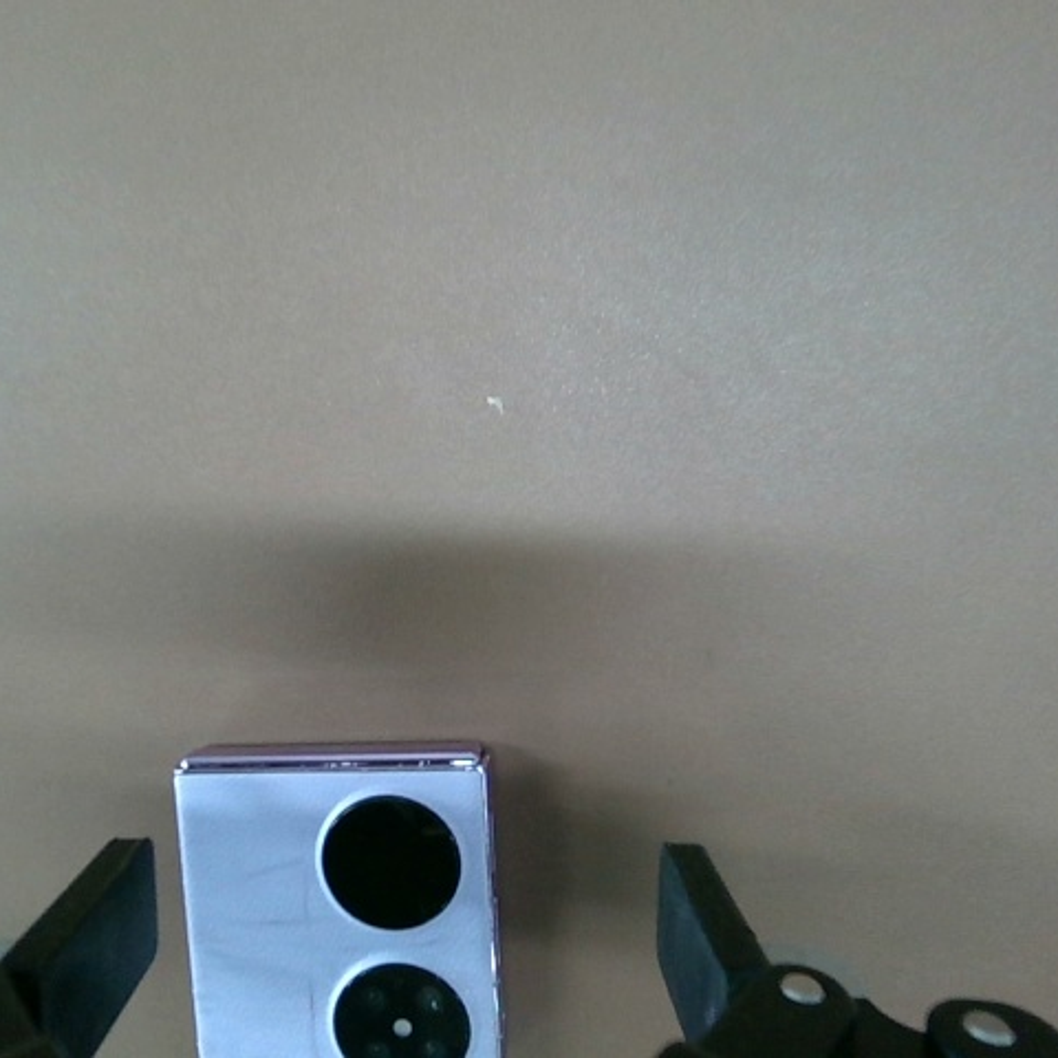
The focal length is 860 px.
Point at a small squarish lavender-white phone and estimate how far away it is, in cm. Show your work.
Pixel: (336, 860)
Edge pixels: (185, 903), (494, 899)
Span in pixels = √((494 - 185)² + (903 - 899)²) = 309 px
Physical span ≈ 7.2 cm
Distance from the camera = focal length · physical span / span in pixels = 860 · 7.2 / 309 = 20.0 cm
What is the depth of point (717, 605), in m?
0.197
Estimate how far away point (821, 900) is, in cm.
20.0
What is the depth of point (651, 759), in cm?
20.2
